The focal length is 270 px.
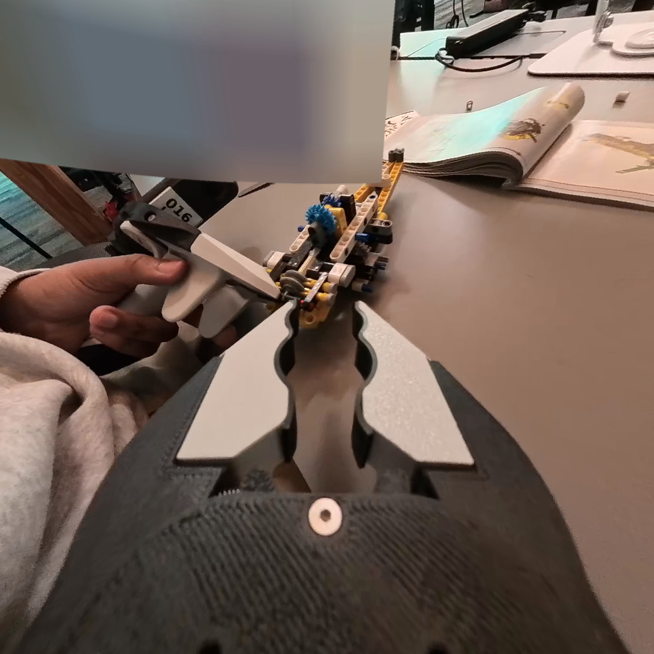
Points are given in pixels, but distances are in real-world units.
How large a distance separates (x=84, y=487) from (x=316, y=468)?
10.9 cm

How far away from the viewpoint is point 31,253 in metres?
2.259

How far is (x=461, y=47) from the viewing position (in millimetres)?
481

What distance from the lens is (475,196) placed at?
25.2 centimetres

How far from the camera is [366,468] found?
14.3 centimetres

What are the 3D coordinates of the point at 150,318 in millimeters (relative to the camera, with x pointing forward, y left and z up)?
(199, 128, 6)

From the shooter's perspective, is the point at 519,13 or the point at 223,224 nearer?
the point at 223,224

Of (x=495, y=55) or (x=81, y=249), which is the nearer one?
(x=81, y=249)

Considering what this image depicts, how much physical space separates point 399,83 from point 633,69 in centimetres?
31.3

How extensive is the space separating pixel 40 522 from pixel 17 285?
16.6 centimetres

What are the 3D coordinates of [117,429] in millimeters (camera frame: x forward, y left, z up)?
(174, 133, -65)

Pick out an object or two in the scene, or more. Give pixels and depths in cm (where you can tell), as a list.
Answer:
- cable (482, 70)
- grey table (495, 318): 17.6 cm
- open instruction booklet (495, 141): 24.3 cm
- lego model (339, 240): 18.1 cm

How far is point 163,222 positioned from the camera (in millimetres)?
174

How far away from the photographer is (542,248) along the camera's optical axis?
0.654ft

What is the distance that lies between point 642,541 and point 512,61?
0.565 metres

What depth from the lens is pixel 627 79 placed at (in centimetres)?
30.7

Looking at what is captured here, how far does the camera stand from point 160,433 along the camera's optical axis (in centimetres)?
6.9
